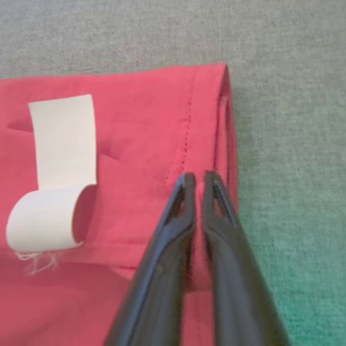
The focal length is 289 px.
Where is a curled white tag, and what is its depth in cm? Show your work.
Position in the image: (60, 158)
Edges: (42, 251), (71, 96)
Size in pixels = sqrt((71 - 42)^2 + (251 - 96)^2) = 158 px
True size: about 6.0 cm
Depth = focal length * true size / size in pixels = 289 * 6.0 / 158 = 11.0 cm
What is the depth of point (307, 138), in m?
0.13
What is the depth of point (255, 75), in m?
0.14
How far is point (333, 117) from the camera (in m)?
0.13
